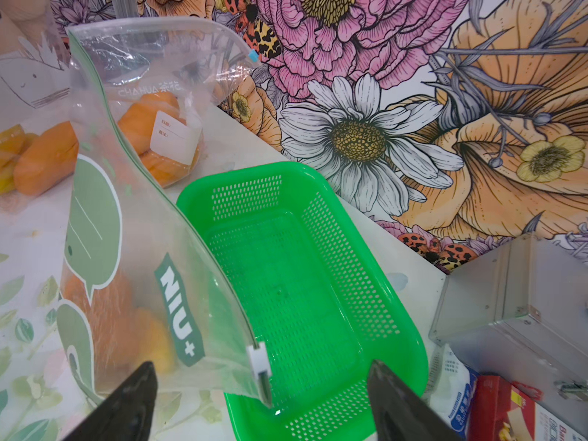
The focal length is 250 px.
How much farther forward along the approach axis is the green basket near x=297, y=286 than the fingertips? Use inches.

11.1 in

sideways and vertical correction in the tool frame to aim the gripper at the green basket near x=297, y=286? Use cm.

6.0 cm right and 18.7 cm down

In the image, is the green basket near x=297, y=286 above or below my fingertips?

above

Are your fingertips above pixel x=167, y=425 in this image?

yes

